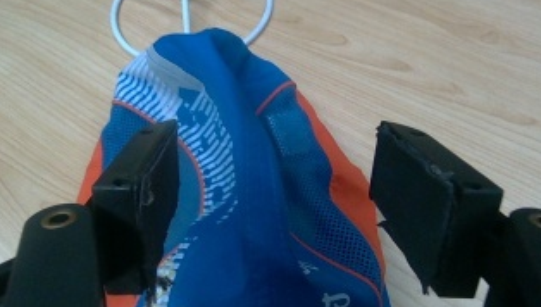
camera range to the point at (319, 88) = 27.1 cm.
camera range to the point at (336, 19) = 30.0 cm.
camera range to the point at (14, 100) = 26.9 cm.
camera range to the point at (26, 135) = 25.5 cm.
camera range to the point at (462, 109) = 26.3 cm.
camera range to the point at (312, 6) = 30.7 cm.
